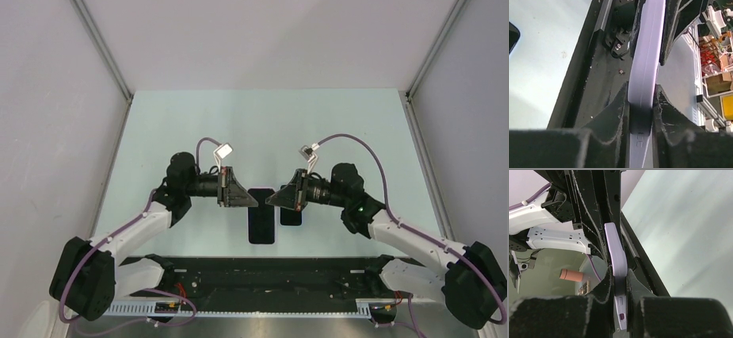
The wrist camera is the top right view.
Question: How much left-right adjustment before the fingers are lined up with the lavender phone case at <651, 40>?
Answer: 6 millimetres to the right

Question: camera to the lavender phone case at <651, 40> distance pls
Answer: 125 millimetres

